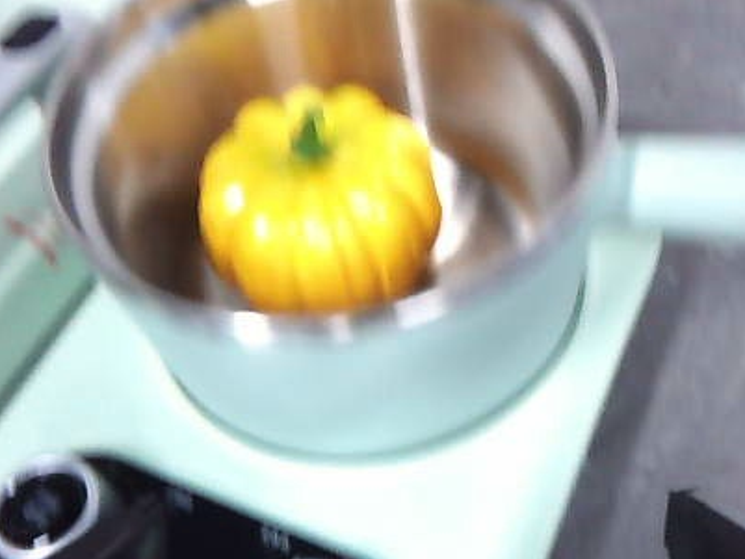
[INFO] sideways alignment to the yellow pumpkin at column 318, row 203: 2.9 cm left
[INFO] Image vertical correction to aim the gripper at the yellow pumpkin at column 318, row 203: up
